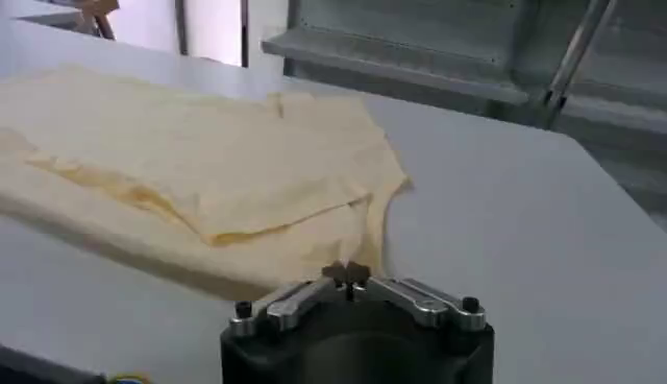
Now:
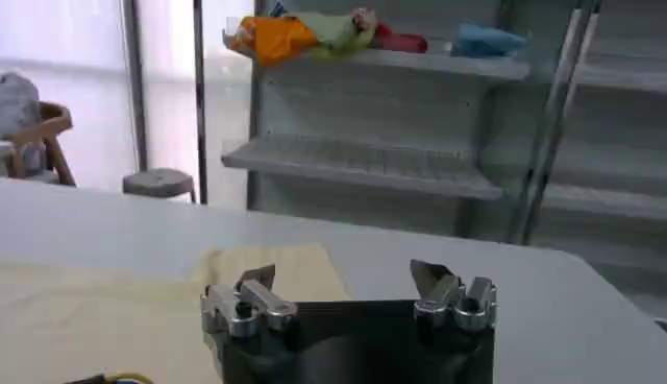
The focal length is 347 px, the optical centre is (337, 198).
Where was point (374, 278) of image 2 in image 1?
[391, 127]
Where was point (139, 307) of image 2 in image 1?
[215, 120]
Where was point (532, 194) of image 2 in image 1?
[553, 99]
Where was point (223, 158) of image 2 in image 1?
[263, 43]
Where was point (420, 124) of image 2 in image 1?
[458, 25]
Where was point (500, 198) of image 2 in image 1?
[525, 103]
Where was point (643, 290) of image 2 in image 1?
[645, 208]
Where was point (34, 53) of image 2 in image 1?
out of view
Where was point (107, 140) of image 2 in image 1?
[149, 25]
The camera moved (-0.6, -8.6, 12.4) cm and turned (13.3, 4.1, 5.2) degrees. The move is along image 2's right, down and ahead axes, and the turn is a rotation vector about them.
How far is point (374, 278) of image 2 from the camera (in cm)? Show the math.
Match in image 1: (391, 127)
Lens distortion: small
With the camera's turn undone = (391, 127) rotated by (-13.3, -4.1, -5.2) degrees = (362, 205)
Disparity in y = 205 - 278 = -73 px
Pixels from centre = 205 - 198 = 7 px
Depth = (focal length * move down - pixels from centre * move ahead) / disparity = (347 * (-8.6) - 7 * 12.4) / (-73) = (-2984.2 - 86.8) / (-73) = -3071 / (-73) = 42.1 cm
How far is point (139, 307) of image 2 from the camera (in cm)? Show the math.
Match in image 1: (215, 120)
Lens distortion: small
With the camera's turn undone = (215, 120) rotated by (-13.3, -4.1, -5.2) degrees = (186, 213)
Disparity in y = 213 - 307 = -94 px
Pixels from centre = 213 - 198 = 15 px
Depth = (focal length * move down - pixels from centre * move ahead) / disparity = (347 * (-8.6) - 15 * 12.4) / (-94) = (-2984.2 - 186) / (-94) = -3170.2 / (-94) = 33.7 cm
